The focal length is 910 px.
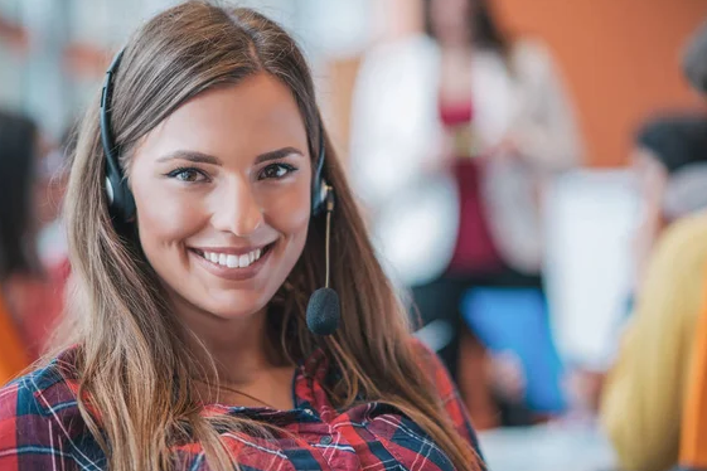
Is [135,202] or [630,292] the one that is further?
[630,292]

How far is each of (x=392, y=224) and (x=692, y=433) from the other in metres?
1.55

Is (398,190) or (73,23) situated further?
(73,23)

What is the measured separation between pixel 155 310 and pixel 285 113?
0.92 feet

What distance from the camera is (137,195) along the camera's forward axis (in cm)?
107

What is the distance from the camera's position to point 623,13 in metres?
4.19

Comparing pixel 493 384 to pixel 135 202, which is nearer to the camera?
pixel 135 202

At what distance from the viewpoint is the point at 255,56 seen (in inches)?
42.6

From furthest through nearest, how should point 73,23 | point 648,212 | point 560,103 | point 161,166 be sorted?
point 73,23, point 560,103, point 648,212, point 161,166

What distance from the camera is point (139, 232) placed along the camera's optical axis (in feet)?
3.62

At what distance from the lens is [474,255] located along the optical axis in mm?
2728

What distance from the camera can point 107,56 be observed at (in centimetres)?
128

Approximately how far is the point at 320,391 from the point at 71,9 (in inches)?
125

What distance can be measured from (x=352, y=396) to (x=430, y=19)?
6.14ft

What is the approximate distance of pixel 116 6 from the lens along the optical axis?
4.12m

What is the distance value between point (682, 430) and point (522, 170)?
1.30m

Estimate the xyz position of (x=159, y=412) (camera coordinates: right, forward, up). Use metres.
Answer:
(-0.22, 1.01, -0.20)

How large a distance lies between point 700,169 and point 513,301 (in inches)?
30.1

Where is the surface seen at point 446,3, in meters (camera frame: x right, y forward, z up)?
(0.29, 2.78, 0.71)

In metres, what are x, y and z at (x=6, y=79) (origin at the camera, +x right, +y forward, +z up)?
(-1.36, 3.56, 0.61)

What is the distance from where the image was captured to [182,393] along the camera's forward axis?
105 centimetres

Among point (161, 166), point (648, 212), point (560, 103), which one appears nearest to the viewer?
point (161, 166)

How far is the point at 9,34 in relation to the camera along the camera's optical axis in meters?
3.53
